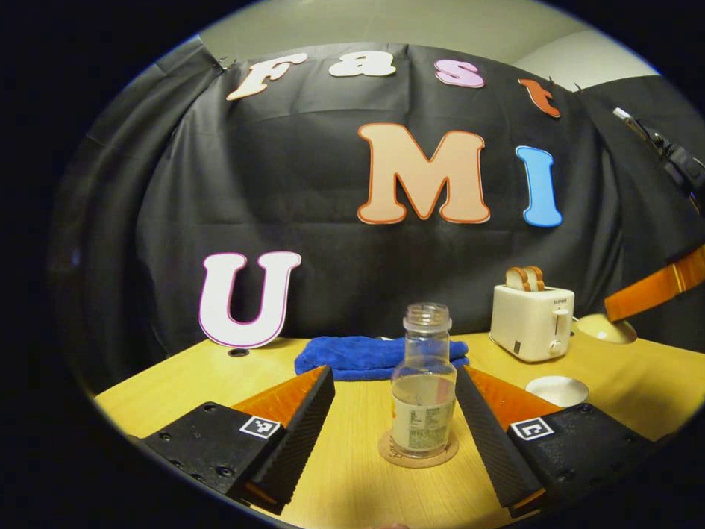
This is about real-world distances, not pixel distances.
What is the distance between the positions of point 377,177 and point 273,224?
293 mm

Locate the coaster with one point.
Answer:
(389, 454)

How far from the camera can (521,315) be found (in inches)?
14.36

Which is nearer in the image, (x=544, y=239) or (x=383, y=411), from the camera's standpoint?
(x=383, y=411)

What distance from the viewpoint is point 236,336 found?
0.511 metres

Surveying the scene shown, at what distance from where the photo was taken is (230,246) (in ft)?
1.979

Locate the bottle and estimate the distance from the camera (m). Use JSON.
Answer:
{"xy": [424, 390], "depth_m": 0.150}

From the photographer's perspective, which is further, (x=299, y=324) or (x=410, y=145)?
(x=299, y=324)

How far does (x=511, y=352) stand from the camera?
15.11 inches

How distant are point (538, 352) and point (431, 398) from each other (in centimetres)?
34.3

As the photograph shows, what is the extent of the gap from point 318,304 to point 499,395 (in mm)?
541

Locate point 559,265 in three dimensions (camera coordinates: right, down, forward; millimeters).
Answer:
(604, 0, 511)

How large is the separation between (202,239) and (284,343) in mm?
410

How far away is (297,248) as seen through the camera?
58.8 cm

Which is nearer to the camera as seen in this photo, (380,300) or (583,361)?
(583,361)

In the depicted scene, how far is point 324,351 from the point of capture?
434mm

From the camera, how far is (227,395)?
29.7cm

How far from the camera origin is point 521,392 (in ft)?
0.271

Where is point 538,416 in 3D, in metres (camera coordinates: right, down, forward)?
(0.075, 0.076, 0.058)
